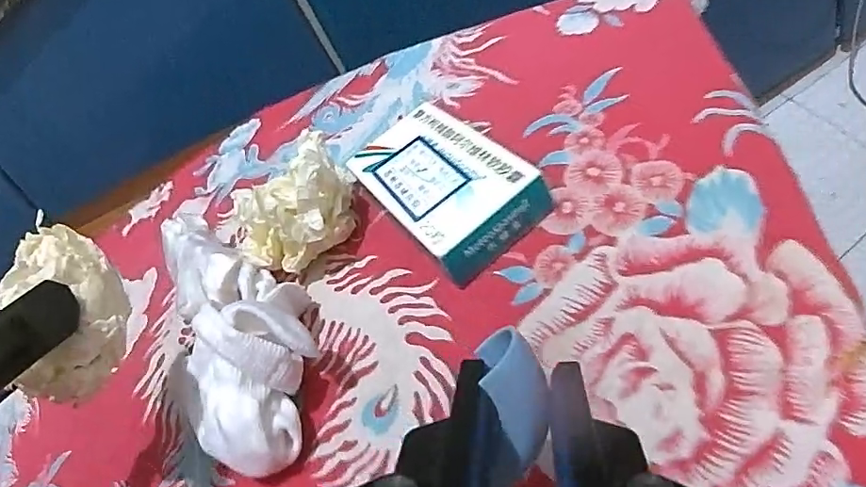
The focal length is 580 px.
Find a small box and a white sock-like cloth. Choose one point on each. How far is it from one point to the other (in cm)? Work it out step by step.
Small box: pixel (464, 195), depth ≈ 21.6 cm
White sock-like cloth: pixel (233, 386), depth ≈ 17.5 cm
Gap across the image ≈ 10.1 cm
Depth gap = 21.6 - 17.5 = 4.1 cm
Total distance = √(gap across the image² + depth gap²) = √(10.1² + 4.1²) = 10.9 cm
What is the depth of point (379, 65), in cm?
34.7
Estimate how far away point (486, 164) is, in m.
0.22
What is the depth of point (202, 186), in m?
0.34
